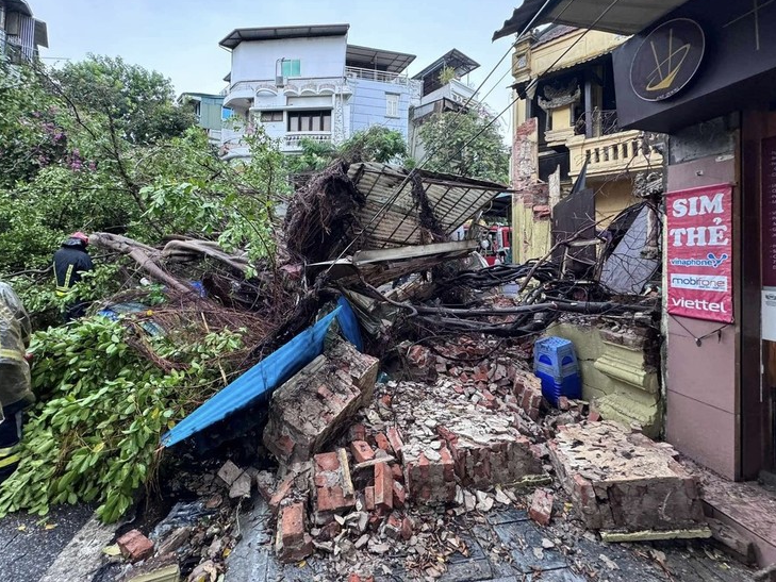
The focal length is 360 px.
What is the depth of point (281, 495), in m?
2.494
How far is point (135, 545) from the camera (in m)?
2.318
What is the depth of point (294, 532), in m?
2.156
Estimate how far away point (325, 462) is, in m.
2.604
